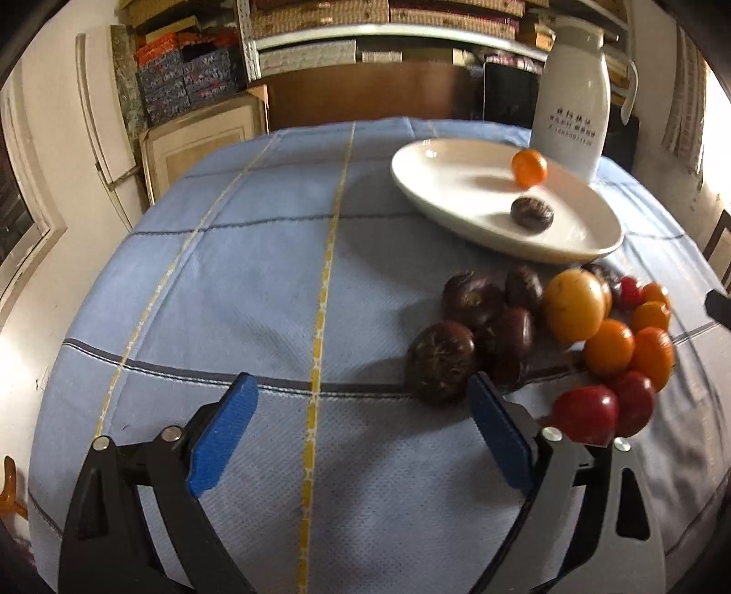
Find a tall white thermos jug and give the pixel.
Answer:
(573, 95)

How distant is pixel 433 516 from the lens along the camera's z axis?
3.77 inches

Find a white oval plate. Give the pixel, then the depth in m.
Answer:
(457, 201), 0.254 m

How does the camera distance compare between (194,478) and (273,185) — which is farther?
(273,185)

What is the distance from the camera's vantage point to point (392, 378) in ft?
0.48

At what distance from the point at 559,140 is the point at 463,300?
1.316 ft

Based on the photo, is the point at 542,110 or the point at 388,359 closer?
the point at 388,359

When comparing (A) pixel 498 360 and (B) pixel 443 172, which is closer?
(A) pixel 498 360

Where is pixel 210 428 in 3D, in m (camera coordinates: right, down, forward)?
(-0.047, 0.040, 0.072)

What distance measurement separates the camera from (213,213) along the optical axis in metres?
0.28

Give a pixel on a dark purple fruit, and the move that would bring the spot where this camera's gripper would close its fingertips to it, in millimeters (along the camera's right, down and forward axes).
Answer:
[532, 213], offset (150, -111, 75)

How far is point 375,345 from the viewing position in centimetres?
16.1

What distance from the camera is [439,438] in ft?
0.40

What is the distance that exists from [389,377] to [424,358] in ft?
0.09

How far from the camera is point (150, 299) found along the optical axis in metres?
0.20

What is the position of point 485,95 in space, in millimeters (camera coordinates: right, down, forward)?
(490, -809, 809)

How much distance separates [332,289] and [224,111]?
1.12 meters

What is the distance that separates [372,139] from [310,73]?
0.76 m

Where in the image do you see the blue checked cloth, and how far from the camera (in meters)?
(256, 273), 0.209 meters

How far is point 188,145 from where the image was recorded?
0.90 m

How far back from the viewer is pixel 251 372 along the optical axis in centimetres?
15.2
